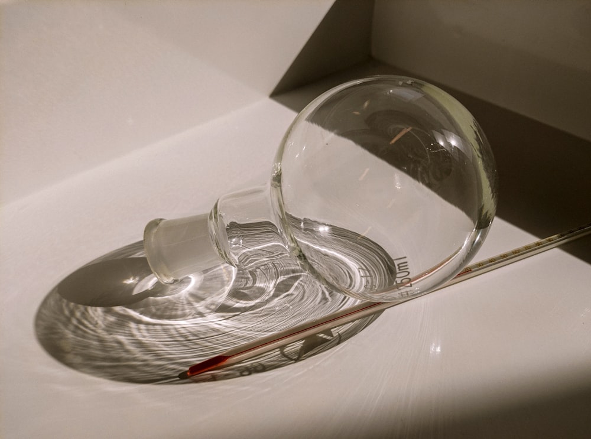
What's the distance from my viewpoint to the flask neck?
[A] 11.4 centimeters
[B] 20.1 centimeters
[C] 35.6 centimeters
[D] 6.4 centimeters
C
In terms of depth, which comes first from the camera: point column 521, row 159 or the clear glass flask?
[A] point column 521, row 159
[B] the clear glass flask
B
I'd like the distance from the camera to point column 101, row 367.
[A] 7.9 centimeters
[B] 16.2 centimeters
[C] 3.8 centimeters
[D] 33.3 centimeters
D
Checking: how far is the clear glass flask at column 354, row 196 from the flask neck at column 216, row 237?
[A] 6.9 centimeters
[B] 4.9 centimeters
A
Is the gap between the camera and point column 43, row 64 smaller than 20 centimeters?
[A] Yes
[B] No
B
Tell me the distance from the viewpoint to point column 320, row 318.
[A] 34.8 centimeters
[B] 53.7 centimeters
A
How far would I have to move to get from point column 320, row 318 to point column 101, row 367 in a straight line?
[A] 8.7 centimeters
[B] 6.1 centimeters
A
